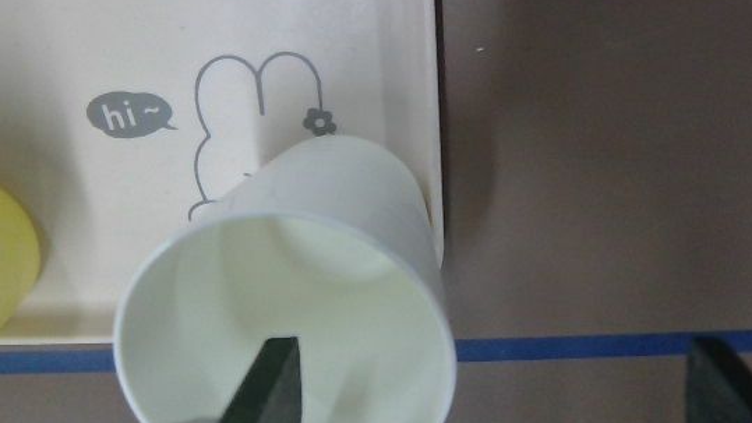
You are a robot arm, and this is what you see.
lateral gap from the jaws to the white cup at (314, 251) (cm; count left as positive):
+6.1
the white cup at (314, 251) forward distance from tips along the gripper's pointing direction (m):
0.070
